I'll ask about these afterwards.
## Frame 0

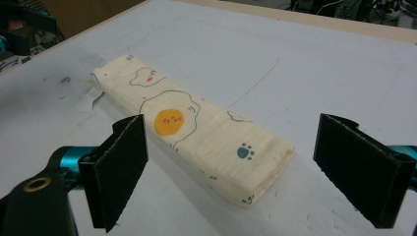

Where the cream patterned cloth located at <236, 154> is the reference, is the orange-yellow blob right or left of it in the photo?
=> left
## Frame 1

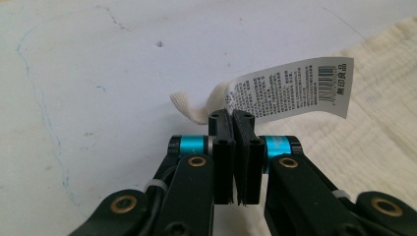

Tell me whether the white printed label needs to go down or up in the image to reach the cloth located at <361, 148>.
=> down
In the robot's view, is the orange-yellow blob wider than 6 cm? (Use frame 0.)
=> no
